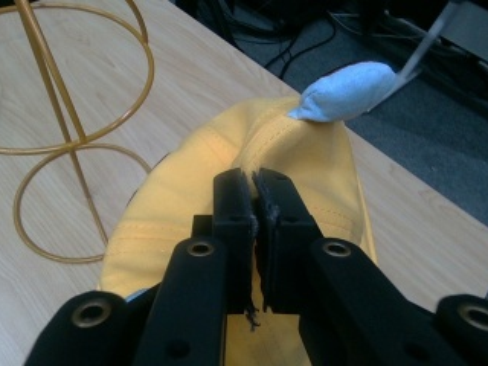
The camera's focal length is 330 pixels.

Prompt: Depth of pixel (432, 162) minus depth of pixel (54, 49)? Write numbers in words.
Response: Eight hundred seventy millimetres

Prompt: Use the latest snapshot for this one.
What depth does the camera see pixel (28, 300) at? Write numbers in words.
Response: Three hundred millimetres

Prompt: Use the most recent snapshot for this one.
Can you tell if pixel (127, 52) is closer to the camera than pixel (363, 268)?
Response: No

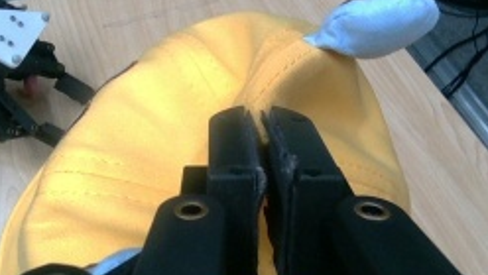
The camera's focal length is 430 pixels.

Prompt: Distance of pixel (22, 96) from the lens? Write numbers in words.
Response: Four hundred thirty-three millimetres

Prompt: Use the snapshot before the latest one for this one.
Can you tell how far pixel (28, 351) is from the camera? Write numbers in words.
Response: Two hundred seventy-nine millimetres

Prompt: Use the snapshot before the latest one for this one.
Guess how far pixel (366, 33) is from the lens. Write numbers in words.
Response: One thousand six hundred twenty-four millimetres

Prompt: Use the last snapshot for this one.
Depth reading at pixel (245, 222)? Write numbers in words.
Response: Eighty millimetres

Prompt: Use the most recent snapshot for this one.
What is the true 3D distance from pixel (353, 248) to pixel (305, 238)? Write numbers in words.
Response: Fifteen millimetres

